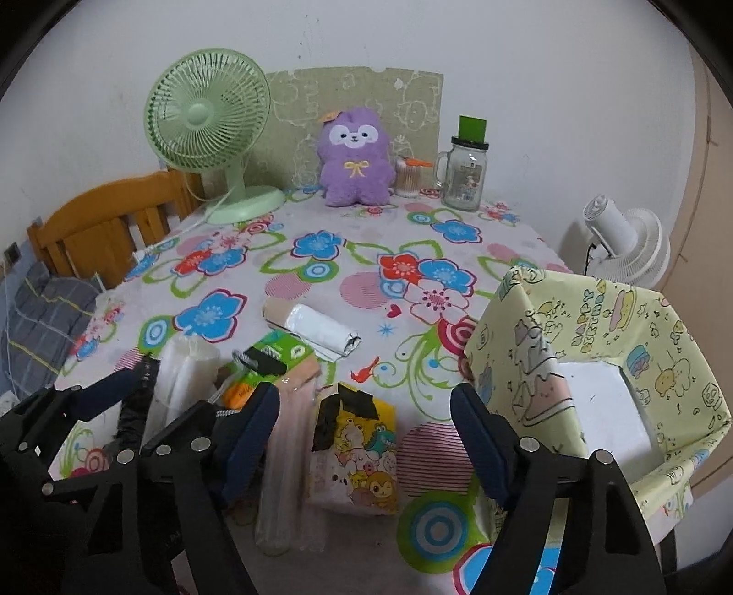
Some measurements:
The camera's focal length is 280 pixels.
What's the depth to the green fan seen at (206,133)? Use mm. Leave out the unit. 310
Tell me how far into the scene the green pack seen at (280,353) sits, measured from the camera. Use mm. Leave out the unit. 195
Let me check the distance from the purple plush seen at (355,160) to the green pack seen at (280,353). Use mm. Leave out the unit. 395
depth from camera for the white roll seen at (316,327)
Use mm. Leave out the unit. 235
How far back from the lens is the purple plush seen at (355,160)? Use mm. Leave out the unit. 449
